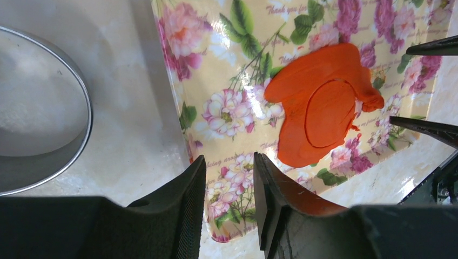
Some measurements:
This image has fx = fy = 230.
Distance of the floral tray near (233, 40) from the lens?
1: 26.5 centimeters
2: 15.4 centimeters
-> 2
